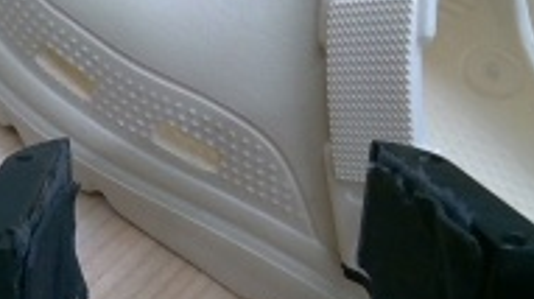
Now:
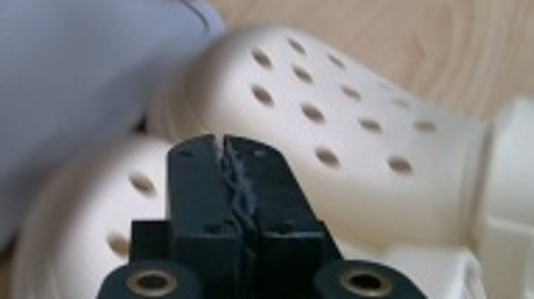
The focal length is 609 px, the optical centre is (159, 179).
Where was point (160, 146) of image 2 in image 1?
out of view
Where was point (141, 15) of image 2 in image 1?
out of view
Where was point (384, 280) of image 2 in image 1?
on the gripper
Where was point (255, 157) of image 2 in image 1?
on the gripper
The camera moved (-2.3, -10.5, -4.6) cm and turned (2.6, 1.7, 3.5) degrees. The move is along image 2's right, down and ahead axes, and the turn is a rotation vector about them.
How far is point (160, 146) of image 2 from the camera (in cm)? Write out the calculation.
Match in image 1: out of view, so can't triangulate
Estimated depth ~ 22.5 cm
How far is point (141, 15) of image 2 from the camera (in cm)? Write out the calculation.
Match in image 1: out of view, so can't triangulate
Estimated depth ~ 32.4 cm
